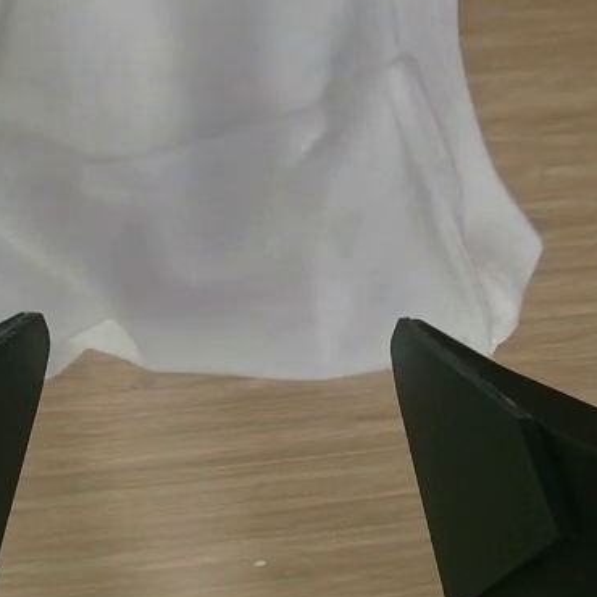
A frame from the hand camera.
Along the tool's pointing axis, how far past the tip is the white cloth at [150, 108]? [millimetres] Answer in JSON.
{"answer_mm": 76}
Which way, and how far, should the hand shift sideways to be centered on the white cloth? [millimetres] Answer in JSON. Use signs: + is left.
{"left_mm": 21}
